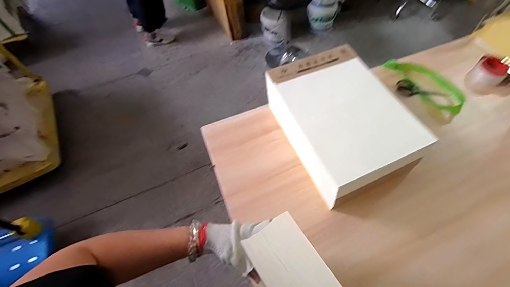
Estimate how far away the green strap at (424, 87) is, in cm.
85.0
